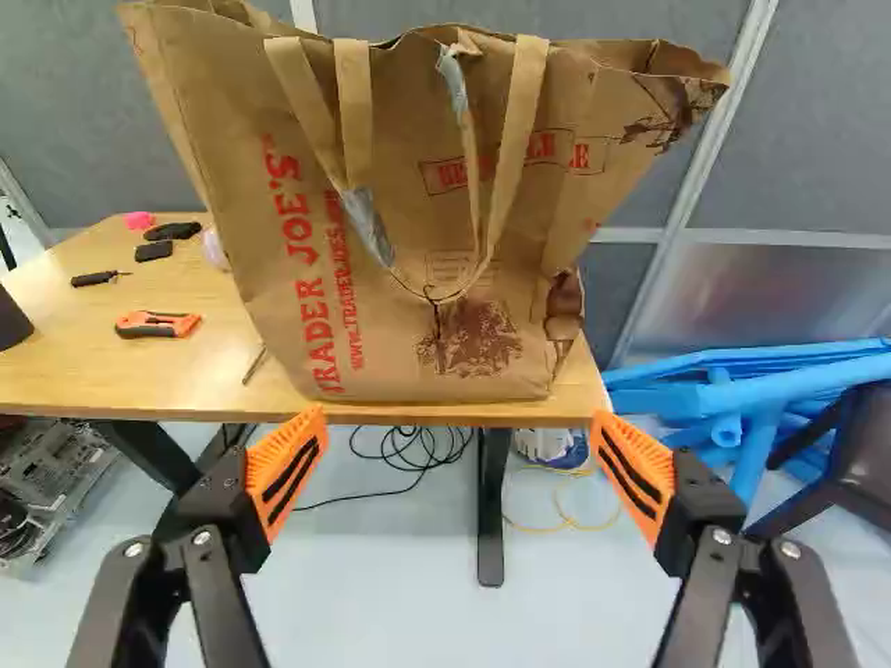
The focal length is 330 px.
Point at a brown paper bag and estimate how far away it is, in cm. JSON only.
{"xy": [432, 265], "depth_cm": 31.9}
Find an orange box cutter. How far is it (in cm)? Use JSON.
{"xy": [158, 324], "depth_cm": 45.9}
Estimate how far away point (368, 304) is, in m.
0.335
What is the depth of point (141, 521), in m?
0.925
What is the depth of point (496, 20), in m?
0.606
